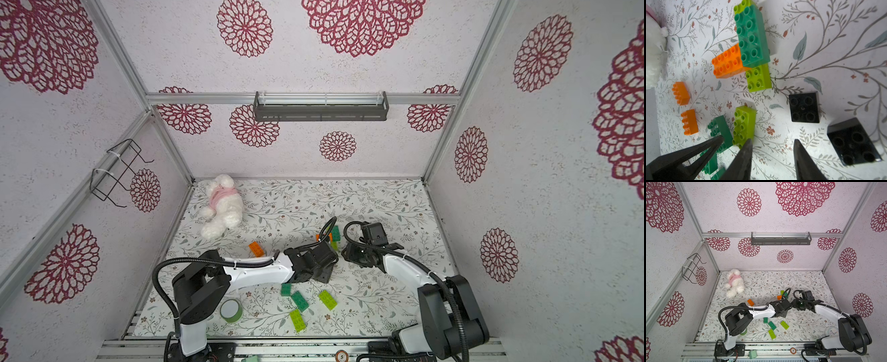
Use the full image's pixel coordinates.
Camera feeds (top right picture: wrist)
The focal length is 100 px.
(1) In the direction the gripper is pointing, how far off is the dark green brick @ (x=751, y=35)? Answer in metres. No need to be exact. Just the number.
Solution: 0.07
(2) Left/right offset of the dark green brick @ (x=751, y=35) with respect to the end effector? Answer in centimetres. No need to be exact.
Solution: left by 3
